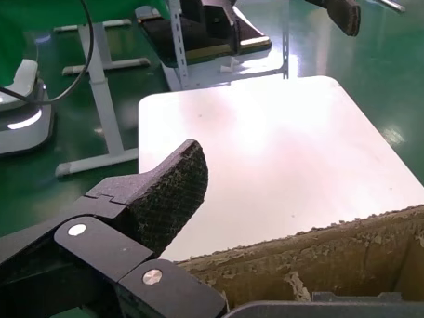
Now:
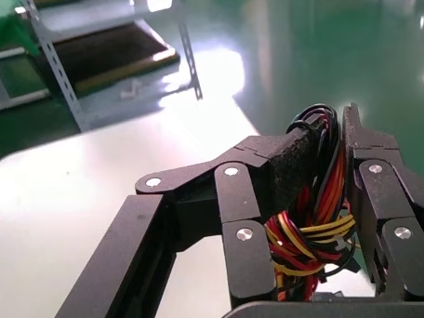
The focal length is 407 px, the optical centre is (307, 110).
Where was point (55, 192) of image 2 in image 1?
[191, 128]
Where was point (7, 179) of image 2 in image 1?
[155, 111]
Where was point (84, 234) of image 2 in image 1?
[220, 163]
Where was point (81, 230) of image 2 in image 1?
[217, 159]
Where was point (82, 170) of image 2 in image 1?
[212, 116]
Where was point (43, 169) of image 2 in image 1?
[179, 110]
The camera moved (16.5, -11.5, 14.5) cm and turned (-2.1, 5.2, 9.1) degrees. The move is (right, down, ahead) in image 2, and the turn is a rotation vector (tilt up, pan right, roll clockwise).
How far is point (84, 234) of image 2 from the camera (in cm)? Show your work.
In image 1: (220, 163)
Lens distortion: small
Corrected for the turn = (220, 163) rotated by (2.1, -5.2, -9.1) degrees = (190, 165)
Shift in x = 190 - 84 = 106 px
Pixels from centre = 190 - 307 = -117 px
Depth = (focal length · move right - pixels from centre · move ahead) / shift = (407 · 16.5 - (-117) · 14.5) / 106 = (6715.5 - (-1696.5)) / 106 = 8412 / 106 = 79.4 cm
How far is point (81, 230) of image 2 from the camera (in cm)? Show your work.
In image 1: (217, 159)
Lens distortion: small
Corrected for the turn = (217, 159) rotated by (2.1, -5.2, -9.1) degrees = (186, 162)
Shift in x = 186 - 81 = 105 px
Pixels from centre = 186 - 307 = -121 px
Depth = (focal length · move right - pixels from centre · move ahead) / shift = (407 · 16.5 - (-121) · 14.5) / 105 = (6715.5 - (-1754.5)) / 105 = 8470 / 105 = 80.7 cm
